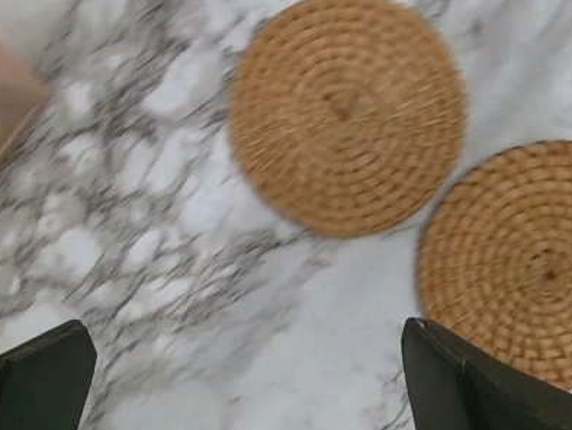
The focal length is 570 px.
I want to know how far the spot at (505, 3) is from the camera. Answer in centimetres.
23.7
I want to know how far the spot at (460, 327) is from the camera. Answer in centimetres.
24.4
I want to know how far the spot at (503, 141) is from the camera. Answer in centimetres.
24.1
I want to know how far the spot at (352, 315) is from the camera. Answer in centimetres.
25.3
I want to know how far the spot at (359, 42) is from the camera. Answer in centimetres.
23.9
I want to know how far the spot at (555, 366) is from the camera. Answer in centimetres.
24.2
